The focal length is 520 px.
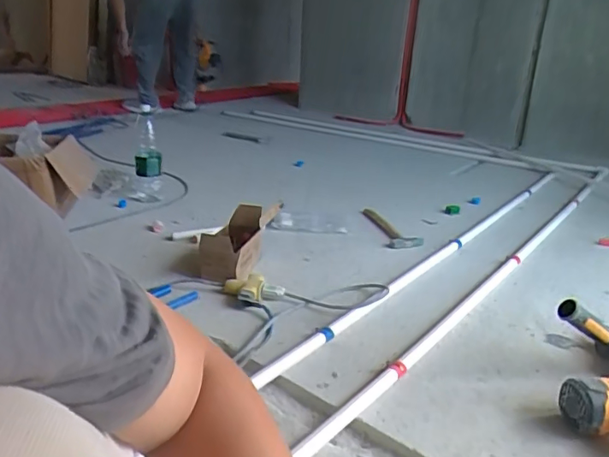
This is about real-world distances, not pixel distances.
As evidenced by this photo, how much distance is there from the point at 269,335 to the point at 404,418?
1.081ft

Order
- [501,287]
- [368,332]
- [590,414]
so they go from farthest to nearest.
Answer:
[501,287] > [368,332] > [590,414]

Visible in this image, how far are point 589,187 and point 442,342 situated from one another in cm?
137.3

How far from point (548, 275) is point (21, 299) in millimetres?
1405

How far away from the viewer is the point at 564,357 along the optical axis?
1031 mm

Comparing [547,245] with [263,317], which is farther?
[547,245]

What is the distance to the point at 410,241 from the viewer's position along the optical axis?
1513 millimetres

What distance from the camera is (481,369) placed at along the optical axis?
3.173 feet

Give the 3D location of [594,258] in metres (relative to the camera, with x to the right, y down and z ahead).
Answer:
(0.851, 0.087, 1.540)

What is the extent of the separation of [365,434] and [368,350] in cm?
21.2

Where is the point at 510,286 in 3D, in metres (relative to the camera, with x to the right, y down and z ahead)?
(0.501, 0.140, 1.275)

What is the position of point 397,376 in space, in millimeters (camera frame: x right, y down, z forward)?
(164, 261, 923)

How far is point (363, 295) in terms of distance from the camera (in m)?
1.207

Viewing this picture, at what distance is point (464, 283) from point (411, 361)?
397 millimetres

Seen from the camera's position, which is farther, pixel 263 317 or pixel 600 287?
pixel 600 287

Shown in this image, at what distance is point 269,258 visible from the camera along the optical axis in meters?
1.425

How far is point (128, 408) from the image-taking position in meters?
0.220

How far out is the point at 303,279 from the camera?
132.9 cm

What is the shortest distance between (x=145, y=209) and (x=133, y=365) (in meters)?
1.632

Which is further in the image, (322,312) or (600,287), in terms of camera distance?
(600,287)

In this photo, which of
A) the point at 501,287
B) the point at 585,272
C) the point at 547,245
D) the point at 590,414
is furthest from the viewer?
the point at 547,245

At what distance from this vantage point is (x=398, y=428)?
82.1cm

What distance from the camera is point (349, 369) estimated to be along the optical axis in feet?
3.166
